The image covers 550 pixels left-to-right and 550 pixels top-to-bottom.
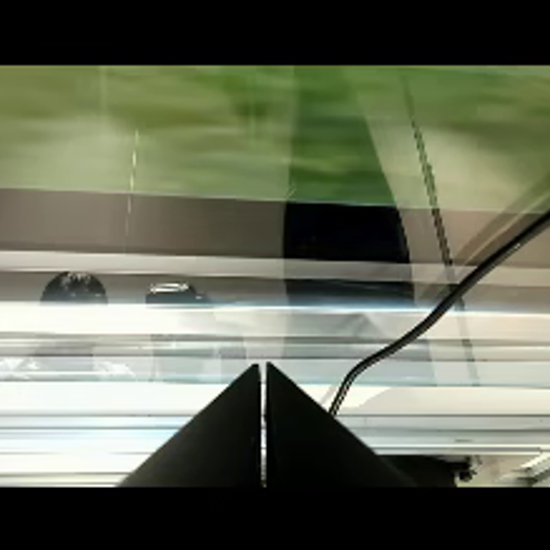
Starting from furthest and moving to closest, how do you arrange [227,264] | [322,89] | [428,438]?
[428,438] > [227,264] > [322,89]

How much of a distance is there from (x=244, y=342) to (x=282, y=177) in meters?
0.14

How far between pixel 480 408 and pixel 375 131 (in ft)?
1.01

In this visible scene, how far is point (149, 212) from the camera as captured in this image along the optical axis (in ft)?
1.05

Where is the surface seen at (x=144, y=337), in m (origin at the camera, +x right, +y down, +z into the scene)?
(-0.089, 0.043, 0.386)

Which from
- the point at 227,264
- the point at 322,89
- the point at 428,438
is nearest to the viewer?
the point at 322,89

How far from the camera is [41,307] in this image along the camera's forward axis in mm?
348

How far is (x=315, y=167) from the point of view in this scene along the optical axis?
0.988 ft

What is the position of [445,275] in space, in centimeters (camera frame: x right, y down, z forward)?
(11.1, 0.0, 38.4)

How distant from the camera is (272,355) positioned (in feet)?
1.38

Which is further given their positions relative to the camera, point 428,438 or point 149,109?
point 428,438

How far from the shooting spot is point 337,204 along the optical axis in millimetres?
327

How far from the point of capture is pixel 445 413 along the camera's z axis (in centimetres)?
50.4

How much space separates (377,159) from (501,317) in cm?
18.4

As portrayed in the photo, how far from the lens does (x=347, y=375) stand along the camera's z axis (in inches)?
16.66

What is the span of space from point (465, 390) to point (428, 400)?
0.04 m

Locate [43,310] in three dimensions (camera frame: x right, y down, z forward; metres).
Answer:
(-0.144, 0.022, 0.350)

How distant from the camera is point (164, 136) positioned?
0.901ft

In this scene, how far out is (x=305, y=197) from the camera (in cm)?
32.1

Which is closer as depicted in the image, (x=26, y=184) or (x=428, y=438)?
(x=26, y=184)

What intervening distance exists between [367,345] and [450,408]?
0.13m

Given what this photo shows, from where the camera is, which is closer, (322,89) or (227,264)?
(322,89)

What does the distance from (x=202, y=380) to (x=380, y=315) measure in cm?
13.4
